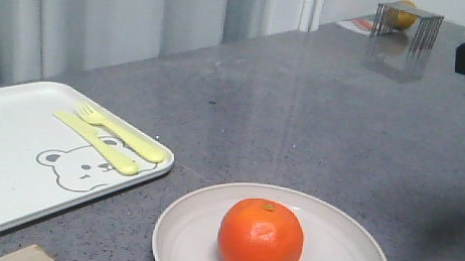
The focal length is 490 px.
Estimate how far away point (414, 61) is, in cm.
107.8
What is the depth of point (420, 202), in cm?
56.9
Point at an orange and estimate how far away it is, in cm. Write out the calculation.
Pixel: (261, 237)
Edge pixels: (219, 229), (301, 249)
Apparent size = sqrt((301 - 219)**2 + (249 - 229)**2) = 84 px
Physical size ~ 7.0 cm
Distance from the camera = focal length * physical size / apparent size = 490 * 7.0 / 84 = 40.8 cm
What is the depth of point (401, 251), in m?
0.484
